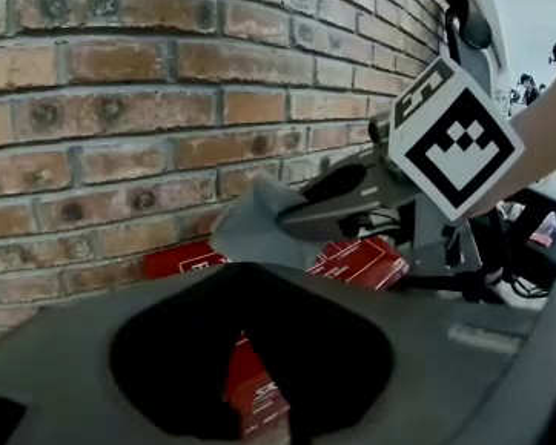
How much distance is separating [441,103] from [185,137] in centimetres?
26.8

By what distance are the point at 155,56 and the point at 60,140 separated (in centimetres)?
14.8

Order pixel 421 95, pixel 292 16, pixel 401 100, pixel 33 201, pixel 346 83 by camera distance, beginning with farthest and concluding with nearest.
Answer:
pixel 346 83, pixel 292 16, pixel 33 201, pixel 401 100, pixel 421 95

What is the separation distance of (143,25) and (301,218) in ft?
0.871

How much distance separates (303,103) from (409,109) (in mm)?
258

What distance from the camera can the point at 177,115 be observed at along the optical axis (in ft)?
0.796

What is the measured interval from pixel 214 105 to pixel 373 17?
1.384 ft

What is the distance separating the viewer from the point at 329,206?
19.3 cm

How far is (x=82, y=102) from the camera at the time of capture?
16.7 cm

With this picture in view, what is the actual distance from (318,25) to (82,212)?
0.460 m

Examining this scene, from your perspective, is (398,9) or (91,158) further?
(398,9)

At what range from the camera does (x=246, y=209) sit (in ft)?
0.729

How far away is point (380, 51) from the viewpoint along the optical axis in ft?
1.385

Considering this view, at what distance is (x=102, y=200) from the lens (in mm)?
239

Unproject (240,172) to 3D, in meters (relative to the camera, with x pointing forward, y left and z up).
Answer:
(0.348, 0.057, 0.076)

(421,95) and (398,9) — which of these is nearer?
(421,95)

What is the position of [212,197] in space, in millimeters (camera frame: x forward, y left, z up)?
(340, 98, 36)

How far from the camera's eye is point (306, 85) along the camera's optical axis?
34.1 cm

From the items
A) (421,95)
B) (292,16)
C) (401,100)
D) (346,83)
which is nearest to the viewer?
(421,95)

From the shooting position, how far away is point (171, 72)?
210 millimetres

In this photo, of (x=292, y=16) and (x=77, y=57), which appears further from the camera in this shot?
(x=292, y=16)

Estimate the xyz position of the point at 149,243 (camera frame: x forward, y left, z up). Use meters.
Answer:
(0.314, 0.184, -0.038)

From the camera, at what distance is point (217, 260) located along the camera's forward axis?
1.026 feet
